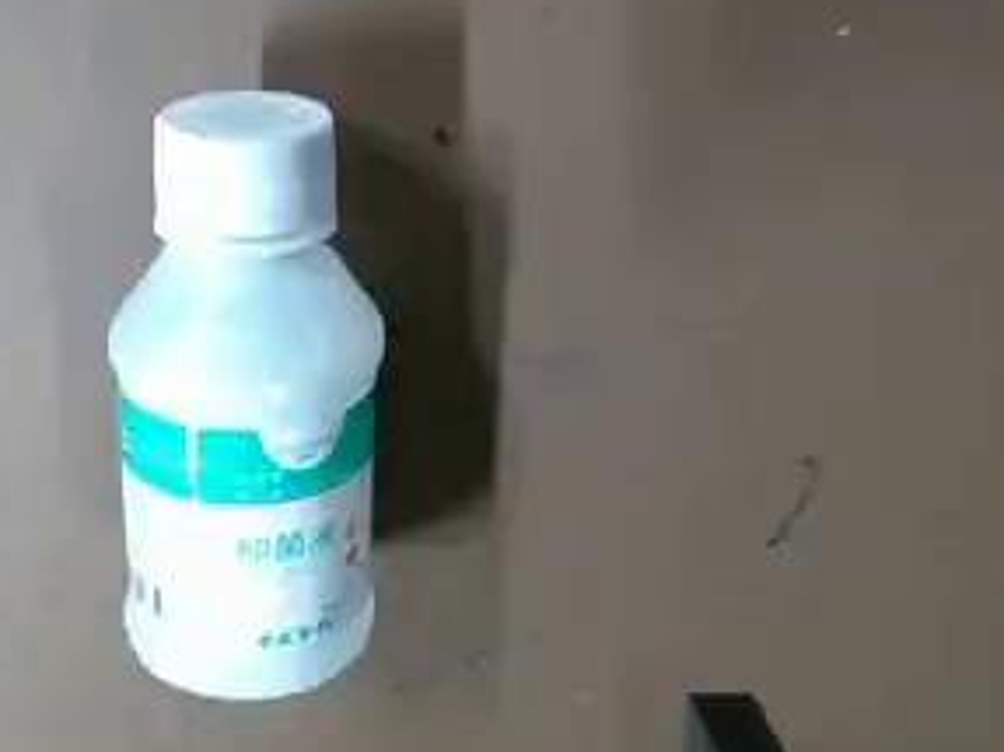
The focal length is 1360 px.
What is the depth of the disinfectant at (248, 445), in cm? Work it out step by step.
Actual span ≈ 10.4 cm
Edges: (248, 92), (248, 697)
Apparent span = 697 - 92 = 605 px
Distance from the camera = focal length × actual span / apparent span = 1360 × 10.4 / 605 = 23.4 cm
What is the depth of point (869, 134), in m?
0.230
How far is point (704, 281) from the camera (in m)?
0.244
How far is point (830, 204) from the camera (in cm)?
23.6
